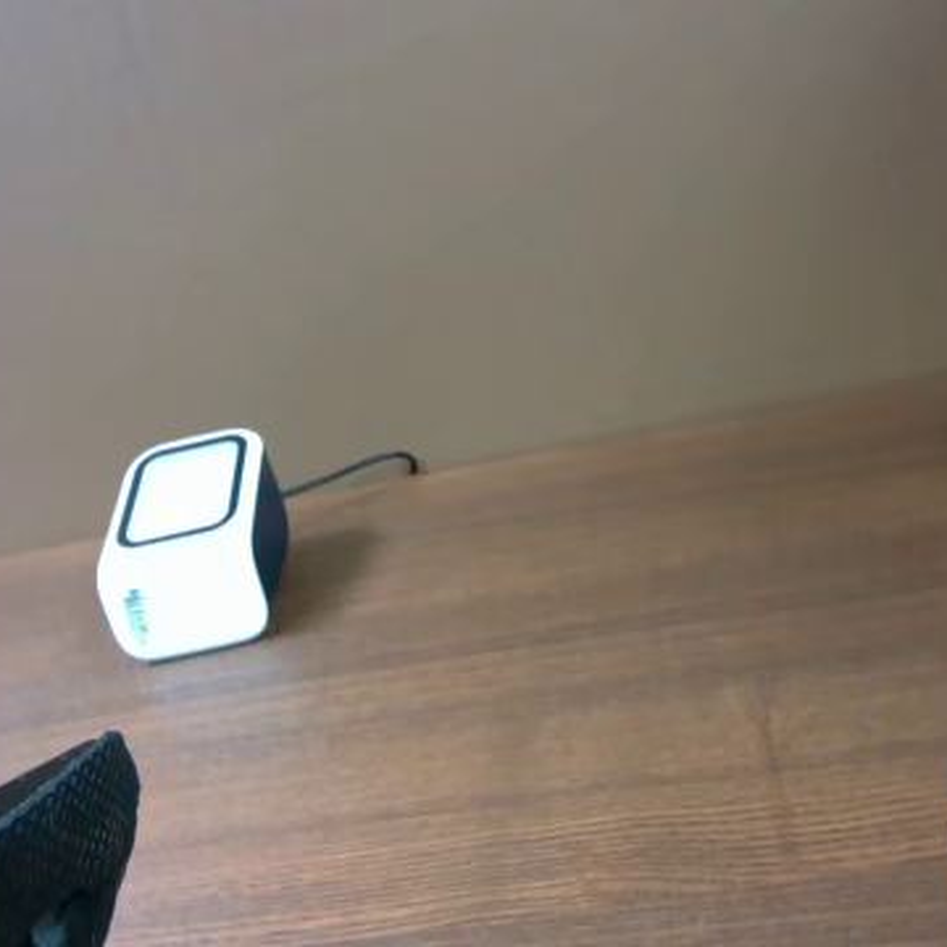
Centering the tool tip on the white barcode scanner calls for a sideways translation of 191 mm left.
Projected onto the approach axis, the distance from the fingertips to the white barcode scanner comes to 334 mm.
